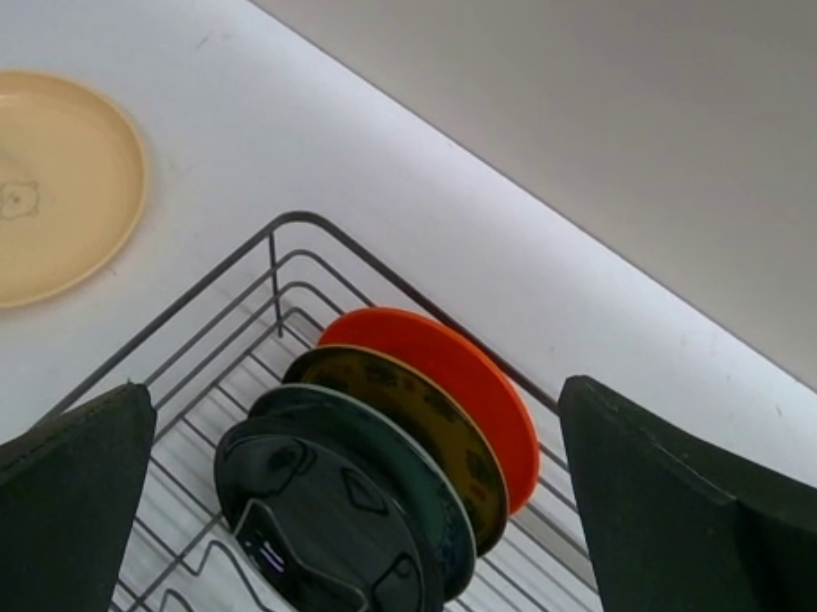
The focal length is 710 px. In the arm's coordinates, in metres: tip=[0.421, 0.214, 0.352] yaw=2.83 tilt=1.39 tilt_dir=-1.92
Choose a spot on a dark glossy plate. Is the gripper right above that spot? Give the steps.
Dark glossy plate: at (327, 532)
Spot straight below the gripper: (279, 588)
Offset right in the image ≈ 0.020 m
Offset up in the image ≈ 0.021 m
Image right, in the arm's axes = (cos(yaw), sin(yaw)) = (cos(2.83), sin(2.83)) = (-0.952, 0.307)
Image up, in the arm's axes = (-sin(yaw), cos(yaw)) = (-0.307, -0.952)
Move = offset right * image right + offset up * image up = 0.020 * (-0.952, 0.307) + 0.021 * (-0.307, -0.952) = (-0.025, -0.014) m
New position = tip + move = (0.421, 0.214) + (-0.025, -0.014) = (0.396, 0.200) m
Length of the move = sqrt((-0.025)^2 + (-0.014)^2) = 0.029 m
Lined up (within 0.02 m)? 0.029 >= 0.02, so no
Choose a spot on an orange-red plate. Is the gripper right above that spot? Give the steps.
Orange-red plate: at (403, 334)
Spot straight below the gripper: (279, 588)
Offset right in the image ≈ 0.052 m
Offset up in the image ≈ 0.115 m
Image right, in the arm's axes = (cos(yaw), sin(yaw)) = (cos(2.83), sin(2.83)) = (-0.952, 0.307)
Image up, in the arm's axes = (-sin(yaw), cos(yaw)) = (-0.307, -0.952)
Move = offset right * image right + offset up * image up = 0.052 * (-0.952, 0.307) + 0.115 * (-0.307, -0.952) = (-0.085, -0.094) m
New position = tip + move = (0.421, 0.214) + (-0.085, -0.094) = (0.336, 0.120) m
Length of the move = sqrt((-0.085)^2 + (-0.094)^2) = 0.127 m
Lined up (within 0.02 m)? 0.127 >= 0.02, so no
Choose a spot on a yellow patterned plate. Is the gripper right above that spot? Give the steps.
Yellow patterned plate: at (363, 374)
Spot straight below the gripper: (279, 588)
Offset right in the image ≈ 0.034 m
Offset up in the image ≈ 0.097 m
Image right, in the arm's axes = (cos(yaw), sin(yaw)) = (cos(2.83), sin(2.83)) = (-0.952, 0.307)
Image up, in the arm's axes = (-sin(yaw), cos(yaw)) = (-0.307, -0.952)
Move = offset right * image right + offset up * image up = 0.034 * (-0.952, 0.307) + 0.097 * (-0.307, -0.952) = (-0.062, -0.082) m
New position = tip + move = (0.421, 0.214) + (-0.062, -0.082) = (0.359, 0.132) m
Length of the move = sqrt((-0.062)^2 + (-0.082)^2) = 0.103 m
Lined up (within 0.02 m)? 0.103 >= 0.02, so no
